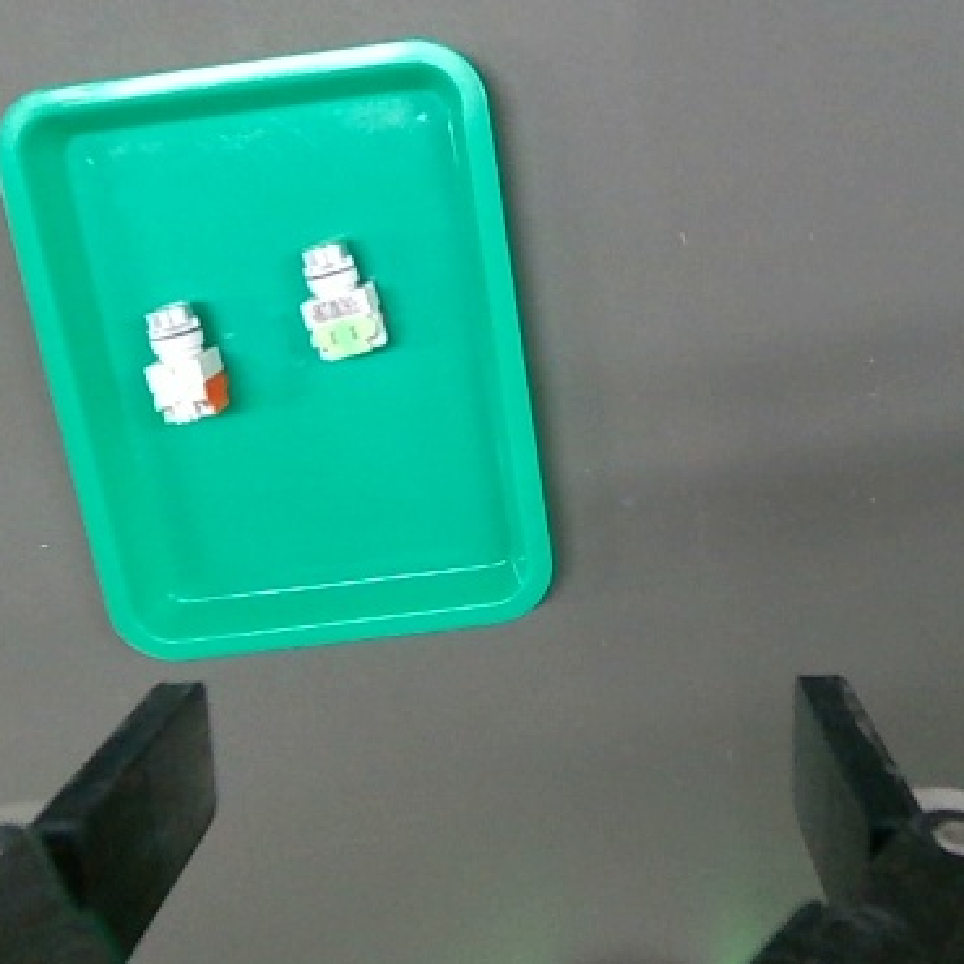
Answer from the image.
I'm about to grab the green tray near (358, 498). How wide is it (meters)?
The green tray near (358, 498) is roughly 0.265 meters across.
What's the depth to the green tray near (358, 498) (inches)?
Seen from the camera, the green tray near (358, 498) lies at a depth of 23.9 inches.
